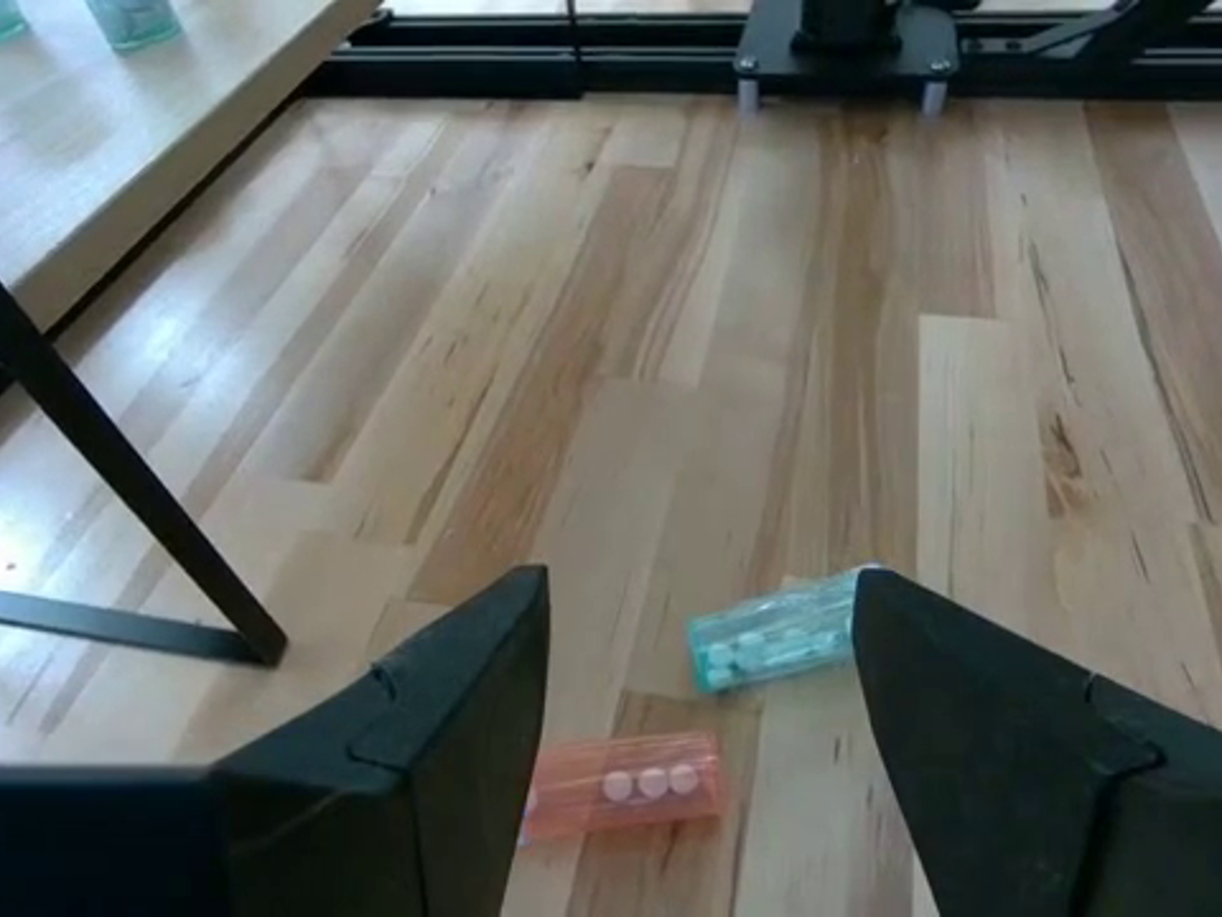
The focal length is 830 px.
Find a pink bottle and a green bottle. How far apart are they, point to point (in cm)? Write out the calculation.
Pink bottle: pixel (617, 783), depth: about 22.9 cm
Green bottle: pixel (785, 635), depth: about 24.5 cm
Offset in the image plane: about 6.2 cm
Depth offset = 24.5 - 22.9 = 1.6 cm
Straight-line distance = sqrt(offset in the image plane^2 + depth offset^2) = sqrt(6.2^2 + 1.6^2) = 6.4 cm
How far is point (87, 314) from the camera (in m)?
0.409
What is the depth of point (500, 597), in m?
0.094
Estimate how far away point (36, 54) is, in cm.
25.5
